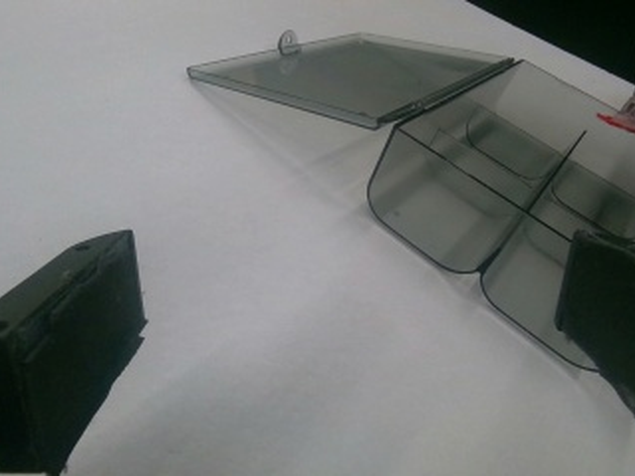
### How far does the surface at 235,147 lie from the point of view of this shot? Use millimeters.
211 mm

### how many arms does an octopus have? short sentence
An octopus has eight arms.

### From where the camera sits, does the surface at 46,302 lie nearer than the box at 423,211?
yes

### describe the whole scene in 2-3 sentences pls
A translucent grey plastic box with compartments sits on a white surface, its hinged lid swung open. Two dark gripper fingers come in from the left and right edges. Part of something red shows at the right edge, and the top right corner is dark.

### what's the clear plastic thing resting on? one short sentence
It's resting on a plain white surface.

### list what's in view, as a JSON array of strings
["translucent grey compartment box with open lid", "two dark gripper fingers", "white surface", "small red object at the right edge", "dark area in the top right corner"]

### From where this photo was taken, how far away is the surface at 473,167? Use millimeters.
263 mm

